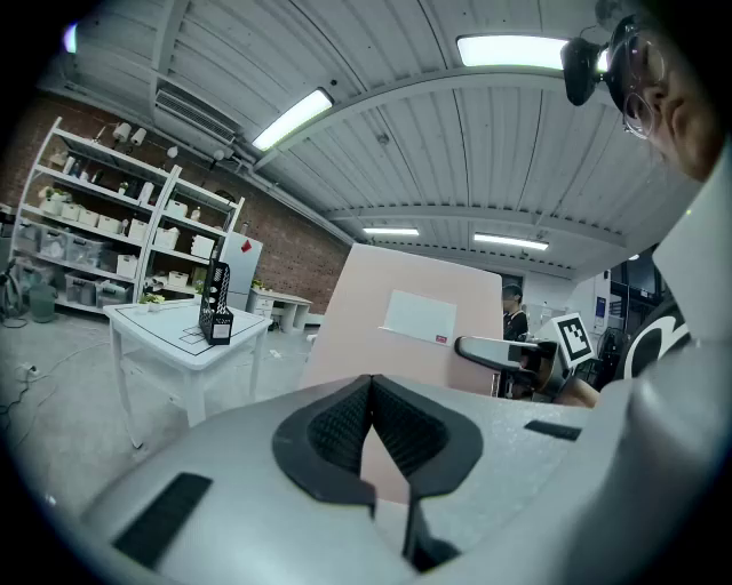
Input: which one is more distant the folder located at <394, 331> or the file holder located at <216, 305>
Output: The file holder is deeper.
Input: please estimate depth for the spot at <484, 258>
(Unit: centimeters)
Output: About 391.4cm from the camera.
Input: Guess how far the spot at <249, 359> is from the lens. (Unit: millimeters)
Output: The depth is 1893mm.
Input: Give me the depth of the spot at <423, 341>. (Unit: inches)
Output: The depth is 8.1in.
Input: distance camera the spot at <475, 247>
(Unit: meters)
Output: Roughly 3.784m from the viewpoint.
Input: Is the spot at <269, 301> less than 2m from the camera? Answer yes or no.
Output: No.
